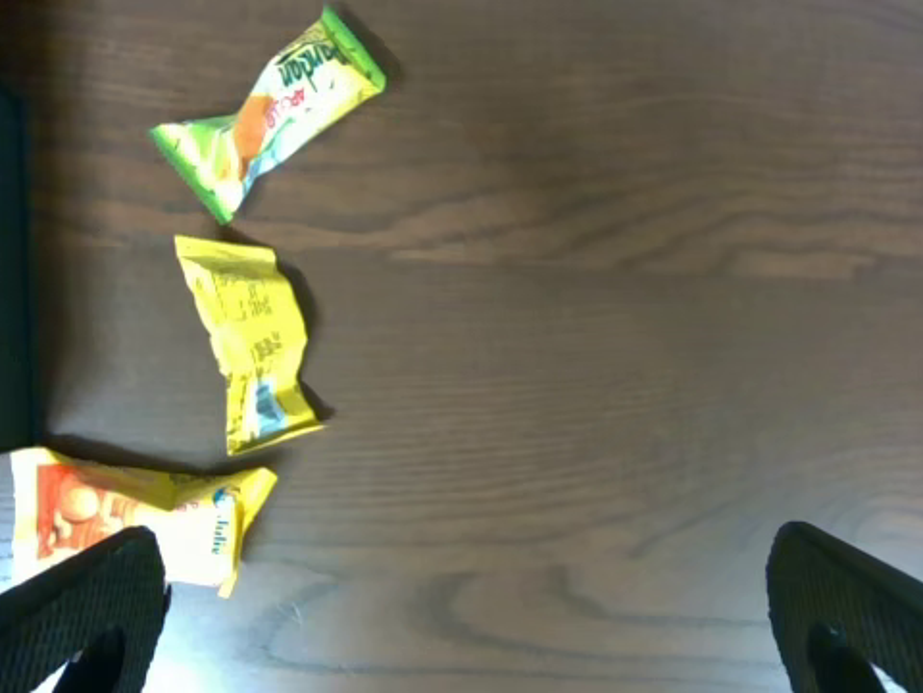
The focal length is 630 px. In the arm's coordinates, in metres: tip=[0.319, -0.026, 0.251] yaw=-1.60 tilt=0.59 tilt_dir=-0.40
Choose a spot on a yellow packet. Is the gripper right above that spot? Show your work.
Yellow packet: pixel (83, 499)
Spot straight below the gripper: (347, 457)
Gap right in the picture: about -0.123 m
Gap up in the picture: about -0.016 m
Picture right, in the arm's axes = (cos(yaw), sin(yaw)) = (cos(-1.60), sin(-1.60)) = (-0.029, -1.000)
Picture up, in the arm's axes = (-sin(yaw), cos(yaw)) = (1.000, -0.029)
Move = gap right * picture right + gap up * picture up = -0.123 * (-0.029, -1.000) + (-0.016) * (1.000, -0.029) = (-0.012, 0.123) m
New position = tip + move = (0.319, -0.026) + (-0.012, 0.123) = (0.307, 0.097) m
Distance to move = sqrt((-0.012)^2 + 0.123^2) = 0.124 m
Lined up (within 0.02 m)? 0.124 >= 0.02, so no
